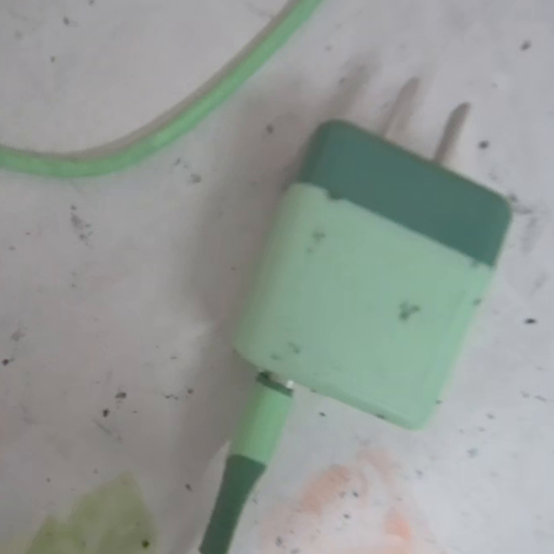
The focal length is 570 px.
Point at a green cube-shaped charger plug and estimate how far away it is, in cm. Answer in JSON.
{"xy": [385, 233], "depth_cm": 10.5}
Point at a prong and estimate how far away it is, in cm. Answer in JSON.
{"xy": [459, 114], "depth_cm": 13.0}
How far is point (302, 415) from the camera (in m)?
0.13
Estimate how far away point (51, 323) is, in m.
0.13
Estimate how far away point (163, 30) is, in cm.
12.4
